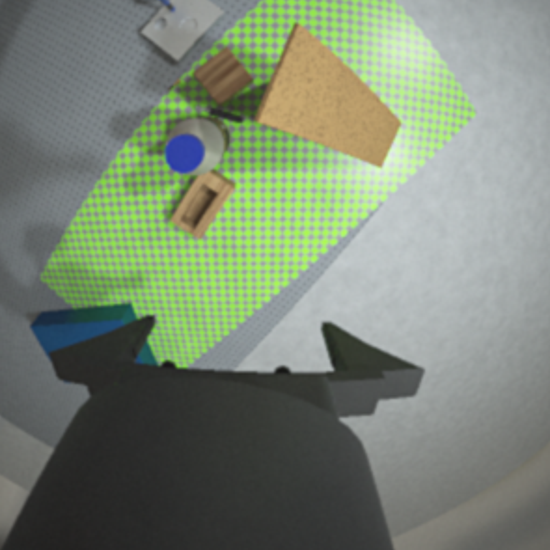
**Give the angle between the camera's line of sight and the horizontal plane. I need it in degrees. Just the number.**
61

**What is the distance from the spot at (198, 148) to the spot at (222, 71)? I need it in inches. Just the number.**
5

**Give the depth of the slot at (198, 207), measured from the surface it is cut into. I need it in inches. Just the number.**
1

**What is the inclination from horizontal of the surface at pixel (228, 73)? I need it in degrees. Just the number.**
0

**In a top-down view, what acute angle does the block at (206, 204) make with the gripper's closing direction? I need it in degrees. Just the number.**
56

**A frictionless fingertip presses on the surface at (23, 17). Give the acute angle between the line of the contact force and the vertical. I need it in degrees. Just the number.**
0

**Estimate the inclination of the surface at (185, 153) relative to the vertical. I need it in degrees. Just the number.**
90

